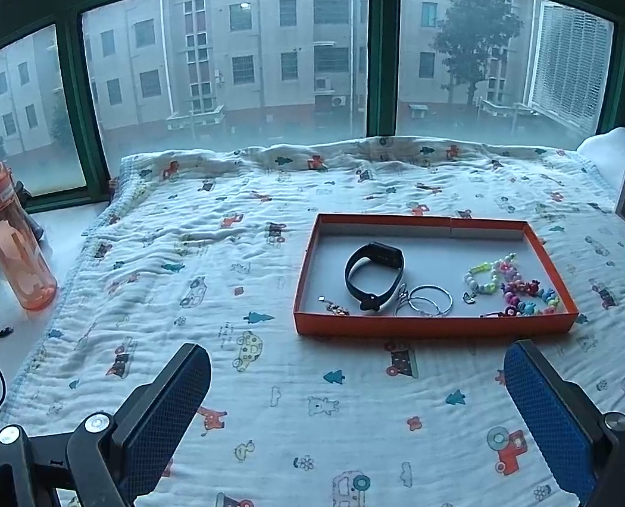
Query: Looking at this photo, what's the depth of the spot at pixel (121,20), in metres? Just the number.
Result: 0.526
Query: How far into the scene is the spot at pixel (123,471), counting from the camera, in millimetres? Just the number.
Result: 63
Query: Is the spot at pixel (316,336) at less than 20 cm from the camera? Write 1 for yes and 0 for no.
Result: 0
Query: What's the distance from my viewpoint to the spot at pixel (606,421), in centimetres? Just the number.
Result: 5.9
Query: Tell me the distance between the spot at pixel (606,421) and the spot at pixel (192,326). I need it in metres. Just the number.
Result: 0.384
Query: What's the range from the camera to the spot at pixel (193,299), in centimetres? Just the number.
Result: 42.0
